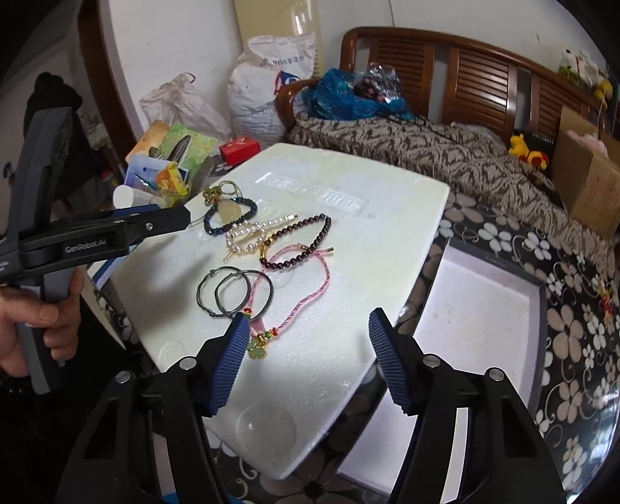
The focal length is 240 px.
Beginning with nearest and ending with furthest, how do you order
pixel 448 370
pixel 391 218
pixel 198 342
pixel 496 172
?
pixel 448 370 → pixel 198 342 → pixel 391 218 → pixel 496 172

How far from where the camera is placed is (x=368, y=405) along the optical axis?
0.196m

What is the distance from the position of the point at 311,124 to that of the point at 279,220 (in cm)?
87.6

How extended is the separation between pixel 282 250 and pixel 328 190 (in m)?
0.100

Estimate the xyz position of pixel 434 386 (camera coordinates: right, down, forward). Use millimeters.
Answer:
(39, 41, 60)

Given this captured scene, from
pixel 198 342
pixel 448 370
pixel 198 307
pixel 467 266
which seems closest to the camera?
pixel 448 370

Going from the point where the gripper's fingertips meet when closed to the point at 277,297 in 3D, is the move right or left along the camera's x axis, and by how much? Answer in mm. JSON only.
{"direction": "left", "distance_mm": 26}

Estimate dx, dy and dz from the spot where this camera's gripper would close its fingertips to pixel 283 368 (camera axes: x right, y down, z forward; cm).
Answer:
(-1.9, 3.7, 1.4)

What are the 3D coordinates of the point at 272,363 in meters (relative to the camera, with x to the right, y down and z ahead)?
(-0.025, 0.071, 0.146)

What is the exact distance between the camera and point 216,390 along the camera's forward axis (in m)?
0.069

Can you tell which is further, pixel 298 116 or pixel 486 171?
pixel 298 116

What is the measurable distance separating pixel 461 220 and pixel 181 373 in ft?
1.388

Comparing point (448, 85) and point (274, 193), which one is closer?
point (274, 193)

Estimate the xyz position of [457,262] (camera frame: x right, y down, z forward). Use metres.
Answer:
(0.199, 0.008, 0.280)

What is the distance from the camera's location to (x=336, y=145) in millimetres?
867

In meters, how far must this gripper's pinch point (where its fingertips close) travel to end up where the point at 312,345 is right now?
0.033

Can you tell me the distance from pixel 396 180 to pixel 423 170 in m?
0.535

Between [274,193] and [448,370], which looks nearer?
[448,370]

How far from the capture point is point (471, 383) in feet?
0.207

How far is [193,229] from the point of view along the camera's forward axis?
24.8 centimetres

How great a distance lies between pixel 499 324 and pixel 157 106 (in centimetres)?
144.9

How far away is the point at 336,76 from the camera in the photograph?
918 millimetres

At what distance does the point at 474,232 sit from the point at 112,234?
0.444m

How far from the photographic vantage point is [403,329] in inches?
9.63

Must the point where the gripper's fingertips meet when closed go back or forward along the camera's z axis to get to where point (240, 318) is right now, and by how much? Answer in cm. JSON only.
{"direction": "back", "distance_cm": 2.1}

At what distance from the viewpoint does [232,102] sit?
858mm

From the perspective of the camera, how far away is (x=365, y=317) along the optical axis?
0.162m
